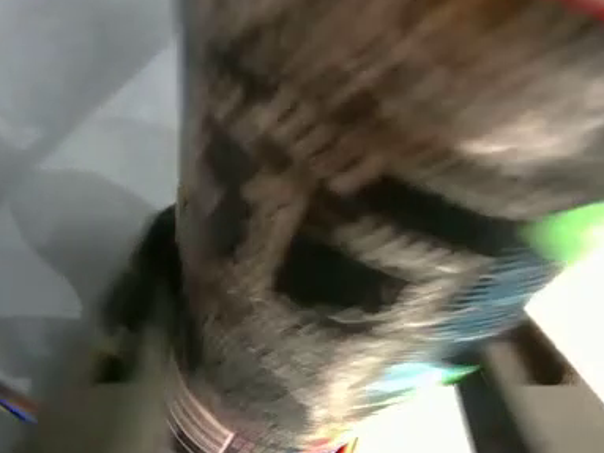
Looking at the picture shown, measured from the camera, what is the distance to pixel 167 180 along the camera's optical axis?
209 mm

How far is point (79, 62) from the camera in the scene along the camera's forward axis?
0.241m

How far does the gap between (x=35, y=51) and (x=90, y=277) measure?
12.7 centimetres

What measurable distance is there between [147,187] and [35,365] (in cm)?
8.0

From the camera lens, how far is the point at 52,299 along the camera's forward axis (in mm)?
168

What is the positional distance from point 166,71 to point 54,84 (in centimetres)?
5.1

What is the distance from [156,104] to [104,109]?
0.075 ft

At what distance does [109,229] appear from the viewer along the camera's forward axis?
189 mm

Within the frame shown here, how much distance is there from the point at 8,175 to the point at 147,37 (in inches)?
4.28

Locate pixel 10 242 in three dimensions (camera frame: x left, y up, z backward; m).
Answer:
(0.102, -0.006, -0.176)

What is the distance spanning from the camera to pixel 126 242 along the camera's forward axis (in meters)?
0.187

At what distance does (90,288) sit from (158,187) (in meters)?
0.051

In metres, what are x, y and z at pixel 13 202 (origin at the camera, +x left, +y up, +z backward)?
(0.106, 0.009, -0.186)

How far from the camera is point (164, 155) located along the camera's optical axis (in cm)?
21.7

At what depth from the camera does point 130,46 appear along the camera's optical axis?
256 millimetres

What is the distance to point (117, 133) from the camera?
218 millimetres

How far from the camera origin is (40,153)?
7.96 inches

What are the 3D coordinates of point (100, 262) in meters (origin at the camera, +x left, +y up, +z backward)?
(0.071, -0.013, -0.180)
